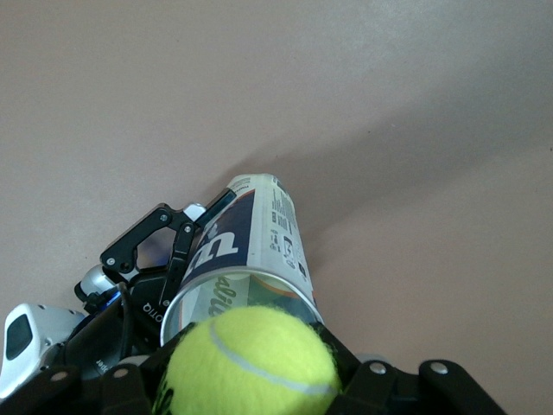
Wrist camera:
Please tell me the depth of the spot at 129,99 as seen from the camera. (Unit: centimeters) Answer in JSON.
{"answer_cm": 32.6}
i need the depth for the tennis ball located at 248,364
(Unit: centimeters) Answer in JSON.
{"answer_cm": 9.5}
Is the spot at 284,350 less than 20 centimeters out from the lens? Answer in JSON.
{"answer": true}
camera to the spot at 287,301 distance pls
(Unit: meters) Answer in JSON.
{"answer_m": 0.152}
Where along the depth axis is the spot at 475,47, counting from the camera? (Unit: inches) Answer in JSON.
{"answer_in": 12.1}
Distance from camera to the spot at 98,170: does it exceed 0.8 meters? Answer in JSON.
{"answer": false}
